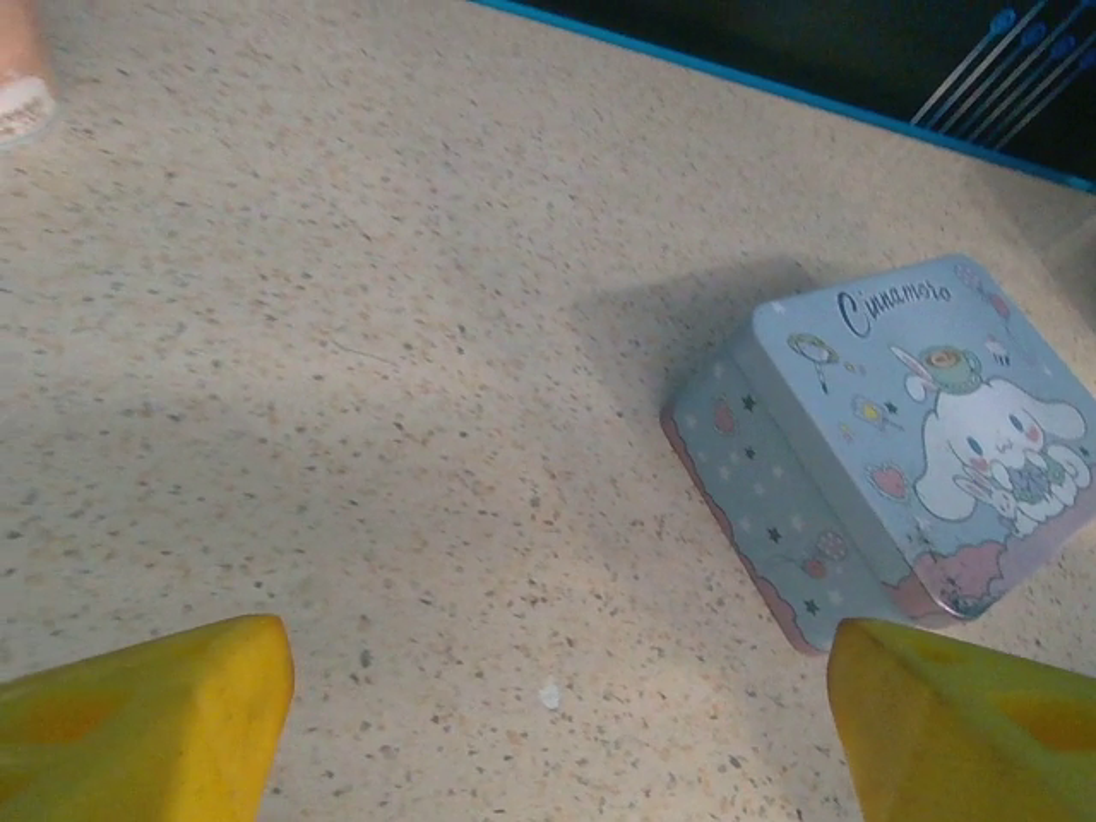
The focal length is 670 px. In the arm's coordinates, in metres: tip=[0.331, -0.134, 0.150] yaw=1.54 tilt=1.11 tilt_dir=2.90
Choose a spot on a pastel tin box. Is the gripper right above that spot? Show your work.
Pastel tin box: pixel (884, 440)
Going straight down, the gripper lands at: (387, 760)
Error right in the image ≈ 0.150 m
Error up in the image ≈ 0.102 m
Image right, in the arm's axes = (cos(yaw), sin(yaw)) = (cos(1.54), sin(1.54)) = (0.031, 1.000)
Image up, in the arm's axes = (-sin(yaw), cos(yaw)) = (-1.000, 0.031)
Move = error right · image right + error up · image up = 0.150 · (0.031, 1.000) + 0.102 · (-1.000, 0.031) = (-0.097, 0.153) m
Goal = tip + move = (0.331, -0.134) + (-0.097, 0.153) = (0.234, 0.019) m
Distance to move = √((-0.097)² + 0.153²) = 0.181 m
Lined up (within 0.02 m)? 0.181 ≥ 0.02, so no
